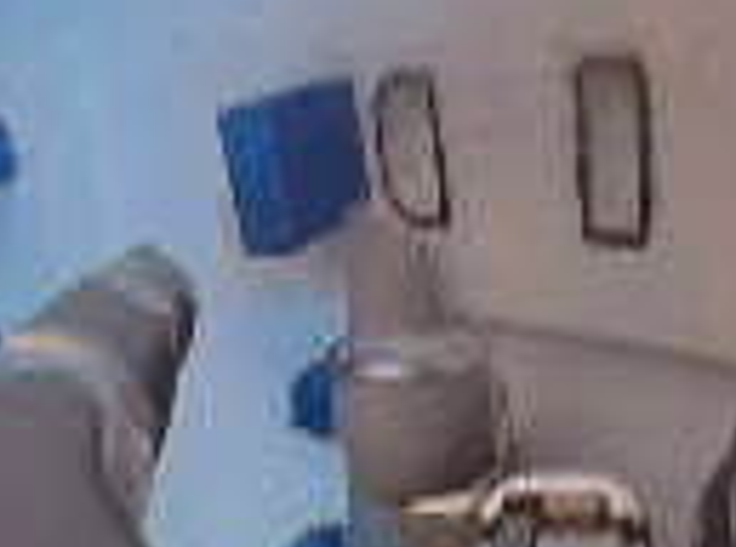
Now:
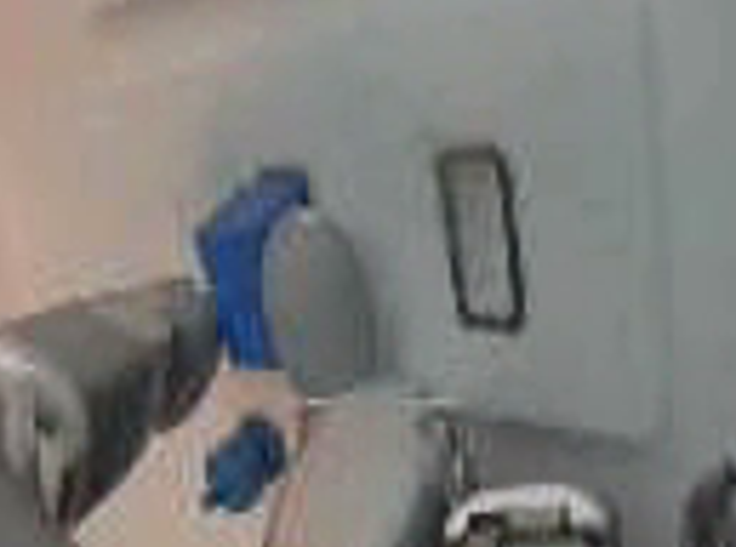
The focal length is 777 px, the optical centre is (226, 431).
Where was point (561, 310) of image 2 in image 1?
[689, 229]
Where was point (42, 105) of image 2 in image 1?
[153, 10]
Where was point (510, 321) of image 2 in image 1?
[636, 237]
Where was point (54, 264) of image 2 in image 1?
[148, 175]
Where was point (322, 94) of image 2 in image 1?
[456, 0]
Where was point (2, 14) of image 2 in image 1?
out of view
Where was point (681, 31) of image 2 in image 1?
out of view
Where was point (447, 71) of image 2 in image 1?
out of view
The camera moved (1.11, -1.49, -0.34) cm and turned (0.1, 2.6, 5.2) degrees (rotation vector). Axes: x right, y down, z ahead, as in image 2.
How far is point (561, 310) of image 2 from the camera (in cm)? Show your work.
In image 1: (689, 229)
Lens distortion: too large to triangulate
Depth by eye ≈ 10.5 cm
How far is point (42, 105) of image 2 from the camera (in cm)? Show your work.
In image 1: (153, 10)
Lens distortion: too large to triangulate
Depth by eye ≈ 17.2 cm
